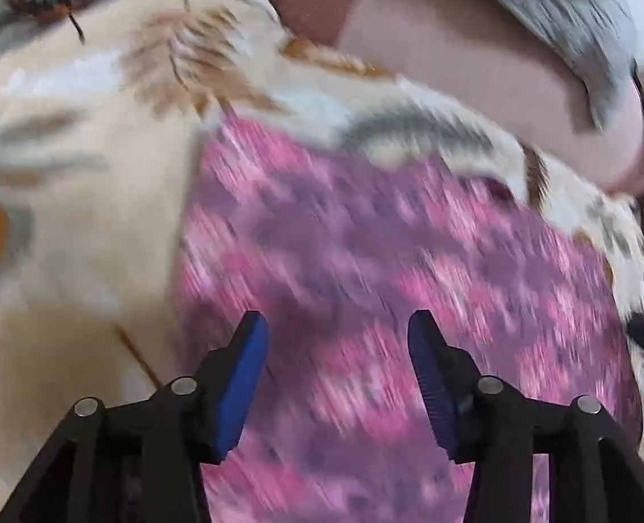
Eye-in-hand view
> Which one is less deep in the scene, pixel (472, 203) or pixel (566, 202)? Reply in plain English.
Of pixel (472, 203) and pixel (566, 202), nearest the camera position is pixel (472, 203).
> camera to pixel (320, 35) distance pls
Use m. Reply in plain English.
The picture puts pixel (320, 35) at a depth of 0.339 meters.
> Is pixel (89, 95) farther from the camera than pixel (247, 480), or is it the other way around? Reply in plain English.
Out of pixel (89, 95) and pixel (247, 480), the one further from the camera is pixel (89, 95).
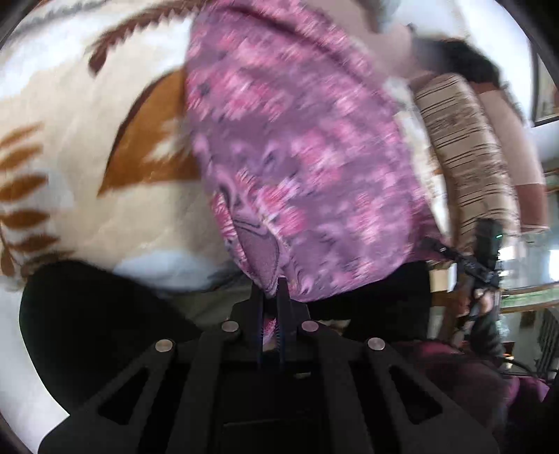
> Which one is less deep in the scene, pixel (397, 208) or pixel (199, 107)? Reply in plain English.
Of pixel (397, 208) and pixel (199, 107), nearest the camera position is pixel (199, 107).
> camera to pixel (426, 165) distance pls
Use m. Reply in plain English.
The picture puts pixel (426, 165) at a depth of 0.432 meters.
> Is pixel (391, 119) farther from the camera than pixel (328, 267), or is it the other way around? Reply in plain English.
Out of pixel (391, 119) and pixel (328, 267), the one further from the camera is pixel (391, 119).
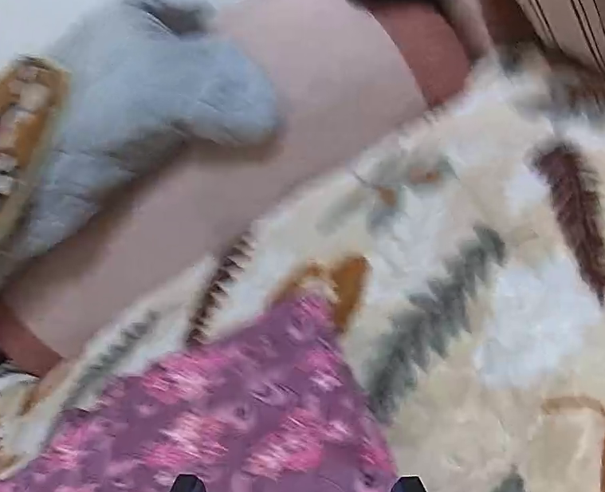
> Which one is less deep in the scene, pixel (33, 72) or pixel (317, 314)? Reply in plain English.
Of pixel (33, 72) and pixel (317, 314), nearest the camera position is pixel (317, 314).
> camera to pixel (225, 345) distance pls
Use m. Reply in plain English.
The picture puts pixel (225, 345) at a depth of 0.432 meters.
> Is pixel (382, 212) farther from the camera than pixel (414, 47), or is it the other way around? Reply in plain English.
Out of pixel (382, 212) and pixel (414, 47), the one further from the camera is pixel (414, 47).
